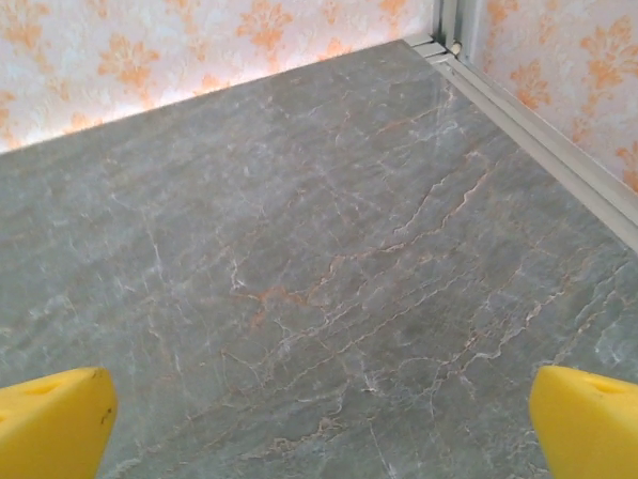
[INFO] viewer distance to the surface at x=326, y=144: 13.3 inches
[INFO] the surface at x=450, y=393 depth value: 7.9 inches
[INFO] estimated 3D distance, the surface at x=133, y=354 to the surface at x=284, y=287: 3.7 inches
